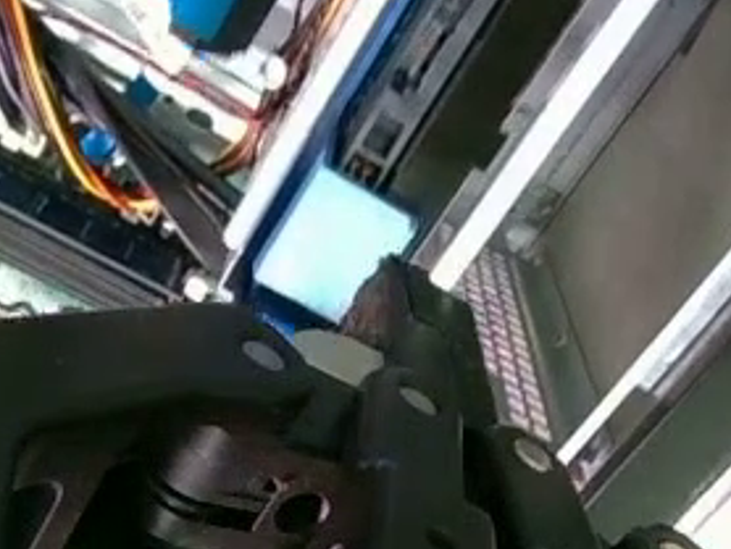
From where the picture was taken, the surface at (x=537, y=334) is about 11.8 in away.
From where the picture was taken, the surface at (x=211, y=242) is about 11.0 in away.
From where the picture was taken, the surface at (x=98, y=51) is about 11.3 in away.
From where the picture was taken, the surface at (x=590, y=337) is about 11.1 in away.
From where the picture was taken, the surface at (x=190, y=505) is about 4.3 in away.
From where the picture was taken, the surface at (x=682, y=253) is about 10.1 in away.
